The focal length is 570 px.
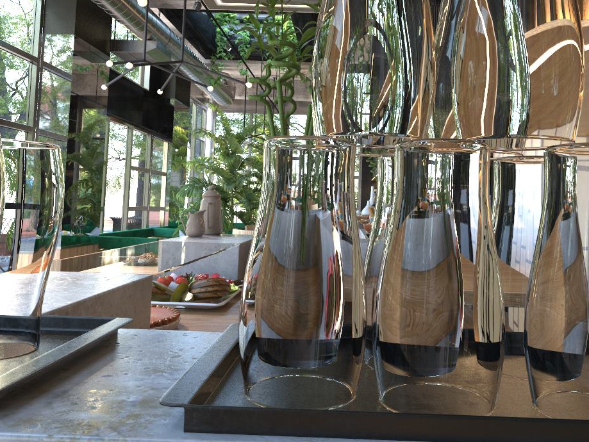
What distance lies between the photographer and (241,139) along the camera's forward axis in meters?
11.7

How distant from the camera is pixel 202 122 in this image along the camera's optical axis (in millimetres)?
14582

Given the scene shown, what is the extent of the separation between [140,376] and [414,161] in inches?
12.1

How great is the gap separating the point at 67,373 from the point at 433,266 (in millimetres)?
337

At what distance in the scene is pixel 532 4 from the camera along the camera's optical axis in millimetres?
400

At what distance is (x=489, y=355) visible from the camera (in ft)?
1.37

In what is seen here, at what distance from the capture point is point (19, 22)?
6.44 meters

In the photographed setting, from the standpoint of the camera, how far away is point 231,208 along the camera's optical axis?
11074 mm

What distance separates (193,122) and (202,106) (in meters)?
0.77

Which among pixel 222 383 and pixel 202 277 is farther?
pixel 202 277

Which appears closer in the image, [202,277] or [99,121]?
[202,277]

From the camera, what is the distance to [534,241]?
52 cm

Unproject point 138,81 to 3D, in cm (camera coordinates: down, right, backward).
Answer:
(-243, -269, -990)

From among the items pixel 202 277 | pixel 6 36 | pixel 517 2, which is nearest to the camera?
pixel 517 2

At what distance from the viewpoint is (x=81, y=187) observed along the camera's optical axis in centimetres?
724

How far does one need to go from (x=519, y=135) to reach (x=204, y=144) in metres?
14.6

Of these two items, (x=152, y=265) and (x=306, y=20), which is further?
(x=306, y=20)

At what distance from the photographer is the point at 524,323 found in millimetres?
457

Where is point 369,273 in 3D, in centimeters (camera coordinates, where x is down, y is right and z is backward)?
(5, 7, -55)

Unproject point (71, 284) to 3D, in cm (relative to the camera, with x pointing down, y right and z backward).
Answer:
(11, -39, -106)

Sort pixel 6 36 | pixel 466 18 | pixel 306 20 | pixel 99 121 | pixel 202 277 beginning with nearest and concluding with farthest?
1. pixel 466 18
2. pixel 202 277
3. pixel 6 36
4. pixel 99 121
5. pixel 306 20

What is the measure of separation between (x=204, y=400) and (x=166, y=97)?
1086cm

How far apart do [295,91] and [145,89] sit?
15.8 ft
